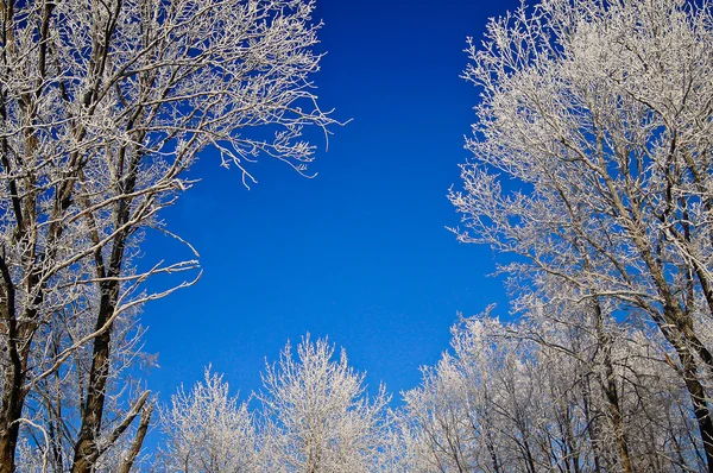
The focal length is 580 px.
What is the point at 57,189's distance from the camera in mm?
3197

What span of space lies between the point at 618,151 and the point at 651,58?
56.6 inches

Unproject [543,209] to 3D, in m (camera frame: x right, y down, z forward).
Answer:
(3.05, -0.44, 9.46)

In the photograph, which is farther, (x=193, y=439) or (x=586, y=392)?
(x=193, y=439)

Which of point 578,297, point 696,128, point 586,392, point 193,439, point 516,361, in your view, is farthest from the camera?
point 193,439

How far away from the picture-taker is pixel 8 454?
114 inches

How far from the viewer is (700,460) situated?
13039 mm

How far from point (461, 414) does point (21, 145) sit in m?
14.2

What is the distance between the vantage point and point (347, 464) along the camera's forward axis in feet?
63.5

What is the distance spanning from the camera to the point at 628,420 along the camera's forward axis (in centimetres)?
965

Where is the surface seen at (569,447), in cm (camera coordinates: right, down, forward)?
(406, 402, 1105)

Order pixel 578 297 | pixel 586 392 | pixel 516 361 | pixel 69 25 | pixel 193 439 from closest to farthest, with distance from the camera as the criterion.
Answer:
pixel 69 25 → pixel 578 297 → pixel 586 392 → pixel 516 361 → pixel 193 439

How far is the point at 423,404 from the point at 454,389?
1073 mm

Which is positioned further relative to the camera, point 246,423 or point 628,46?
point 246,423

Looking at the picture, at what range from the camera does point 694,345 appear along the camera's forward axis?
6582 millimetres

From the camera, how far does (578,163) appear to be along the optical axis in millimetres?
8609

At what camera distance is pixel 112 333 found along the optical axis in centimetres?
509

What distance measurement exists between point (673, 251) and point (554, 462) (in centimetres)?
571

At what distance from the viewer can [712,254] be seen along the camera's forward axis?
6.11 metres

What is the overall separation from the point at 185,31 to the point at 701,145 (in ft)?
20.2

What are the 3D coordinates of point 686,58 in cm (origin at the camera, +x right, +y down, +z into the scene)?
(366, -197, 644)

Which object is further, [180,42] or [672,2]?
[672,2]

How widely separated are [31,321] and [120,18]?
2.53m
